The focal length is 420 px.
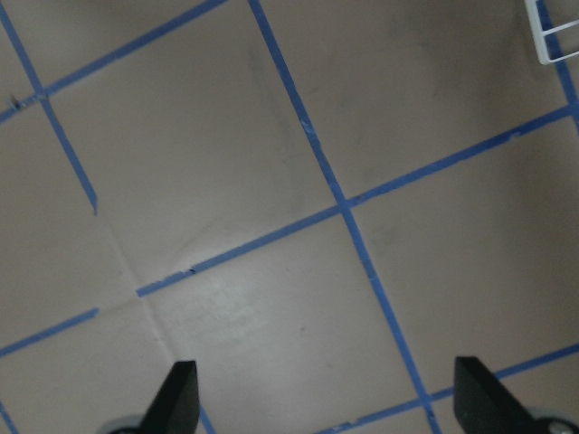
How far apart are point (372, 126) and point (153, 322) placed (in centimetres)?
32.4

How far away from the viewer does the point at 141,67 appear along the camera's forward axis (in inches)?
16.90

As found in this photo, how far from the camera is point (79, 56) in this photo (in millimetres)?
433

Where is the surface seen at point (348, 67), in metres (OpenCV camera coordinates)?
(0.056, -0.146, 0.411)

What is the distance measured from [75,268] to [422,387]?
41.3cm

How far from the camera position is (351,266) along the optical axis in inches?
17.65

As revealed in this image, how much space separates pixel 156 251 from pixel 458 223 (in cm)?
32.2

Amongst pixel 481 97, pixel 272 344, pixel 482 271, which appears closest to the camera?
pixel 481 97

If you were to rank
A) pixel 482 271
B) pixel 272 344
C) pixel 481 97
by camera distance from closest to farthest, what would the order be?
1. pixel 481 97
2. pixel 482 271
3. pixel 272 344

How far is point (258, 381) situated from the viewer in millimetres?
483

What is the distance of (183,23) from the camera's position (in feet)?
1.370

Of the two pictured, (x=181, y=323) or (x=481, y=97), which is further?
(x=181, y=323)

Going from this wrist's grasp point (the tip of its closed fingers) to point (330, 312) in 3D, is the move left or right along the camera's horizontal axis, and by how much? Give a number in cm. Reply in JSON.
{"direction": "right", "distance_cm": 3.1}

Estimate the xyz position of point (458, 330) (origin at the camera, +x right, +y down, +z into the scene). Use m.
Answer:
(0.179, 0.122, 0.451)

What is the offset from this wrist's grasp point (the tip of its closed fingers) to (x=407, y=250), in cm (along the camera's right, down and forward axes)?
(11.0, -2.2, 28.0)

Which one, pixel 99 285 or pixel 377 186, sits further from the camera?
pixel 99 285

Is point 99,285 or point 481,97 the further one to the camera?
point 99,285

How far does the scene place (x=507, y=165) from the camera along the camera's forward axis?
41.5 cm

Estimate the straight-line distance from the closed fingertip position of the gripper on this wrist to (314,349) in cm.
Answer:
32.3

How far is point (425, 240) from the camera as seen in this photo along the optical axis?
436 mm

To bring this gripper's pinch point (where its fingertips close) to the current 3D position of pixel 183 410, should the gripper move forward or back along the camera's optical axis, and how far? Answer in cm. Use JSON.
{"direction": "back", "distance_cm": 3.2}

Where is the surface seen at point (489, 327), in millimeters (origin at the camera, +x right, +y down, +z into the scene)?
(211, 118, 448)

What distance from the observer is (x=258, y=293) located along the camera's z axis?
46.3 centimetres

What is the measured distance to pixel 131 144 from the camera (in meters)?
0.445

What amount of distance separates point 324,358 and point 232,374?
10.9 cm

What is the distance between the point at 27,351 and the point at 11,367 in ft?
0.111

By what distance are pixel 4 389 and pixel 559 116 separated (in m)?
0.695
